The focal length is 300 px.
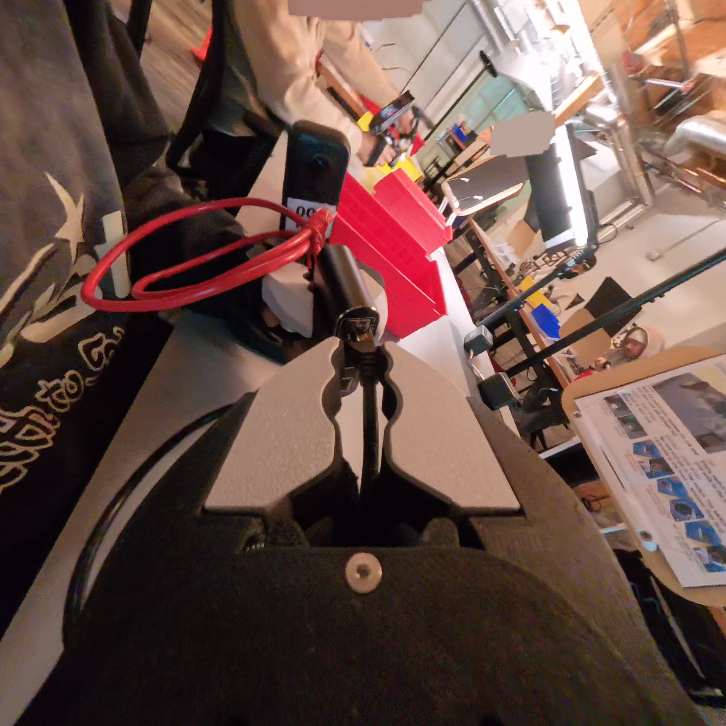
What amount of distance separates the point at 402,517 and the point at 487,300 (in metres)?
2.969

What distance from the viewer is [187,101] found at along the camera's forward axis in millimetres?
2014

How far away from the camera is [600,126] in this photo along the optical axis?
411.1 cm

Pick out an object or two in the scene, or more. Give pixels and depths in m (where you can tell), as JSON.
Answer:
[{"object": "bench", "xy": [188, 377], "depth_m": 0.273}, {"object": "black cord", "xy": [369, 440]}]

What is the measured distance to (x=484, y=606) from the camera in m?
0.046

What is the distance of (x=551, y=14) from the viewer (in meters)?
4.283

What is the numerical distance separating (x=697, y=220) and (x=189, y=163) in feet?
20.314

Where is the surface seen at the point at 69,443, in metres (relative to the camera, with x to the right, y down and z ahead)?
(-0.193, 0.053, 0.200)

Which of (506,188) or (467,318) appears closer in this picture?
(467,318)

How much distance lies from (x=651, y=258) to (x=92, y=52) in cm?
617.2

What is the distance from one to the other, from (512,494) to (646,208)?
6723 millimetres

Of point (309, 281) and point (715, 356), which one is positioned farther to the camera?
point (715, 356)

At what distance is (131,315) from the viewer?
0.914 ft

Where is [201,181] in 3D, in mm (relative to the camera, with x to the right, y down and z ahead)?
(-538, -605, 1014)

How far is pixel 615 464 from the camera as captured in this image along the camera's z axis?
1.587 feet

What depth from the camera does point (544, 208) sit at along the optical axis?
791mm

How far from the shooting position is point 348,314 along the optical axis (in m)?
0.139

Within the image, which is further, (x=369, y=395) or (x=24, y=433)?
(x=24, y=433)
